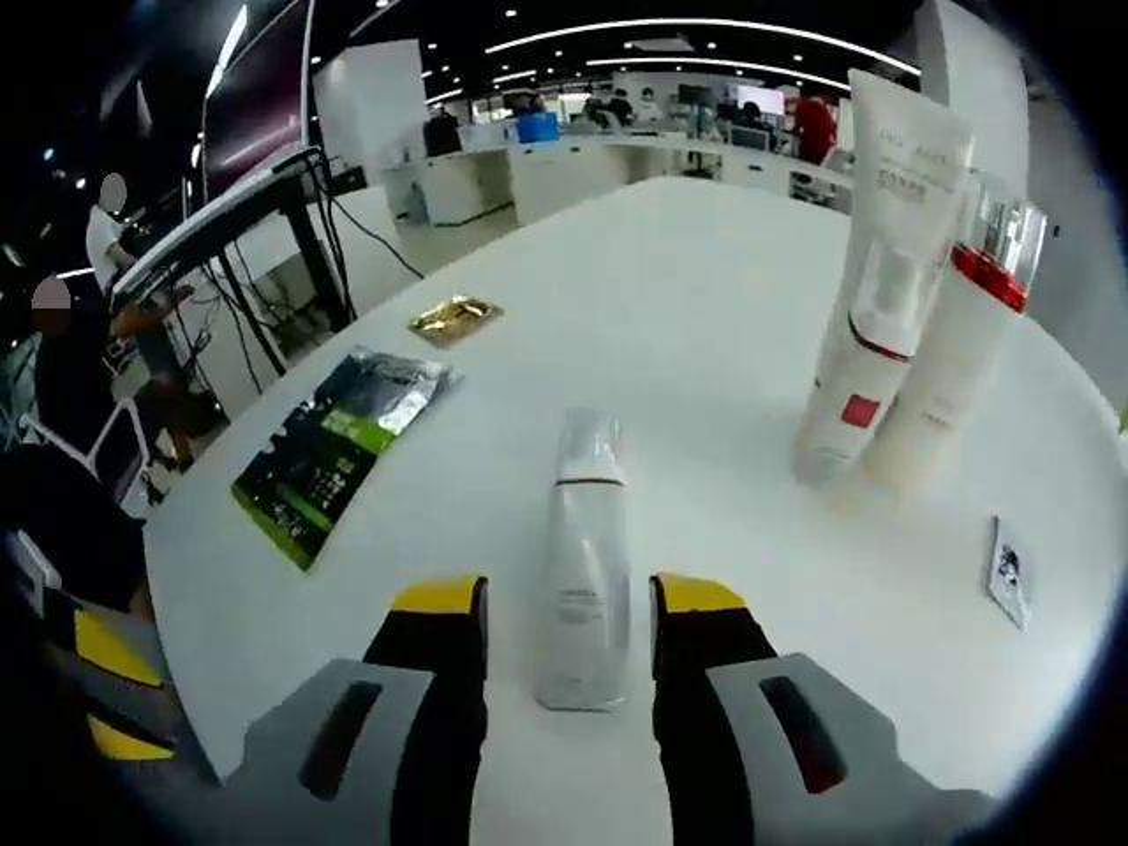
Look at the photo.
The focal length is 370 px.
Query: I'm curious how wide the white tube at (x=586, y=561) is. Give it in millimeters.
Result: about 28 mm
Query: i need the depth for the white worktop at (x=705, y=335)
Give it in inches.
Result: about 9.6 in
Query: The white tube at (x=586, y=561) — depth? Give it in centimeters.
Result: about 11.3 cm
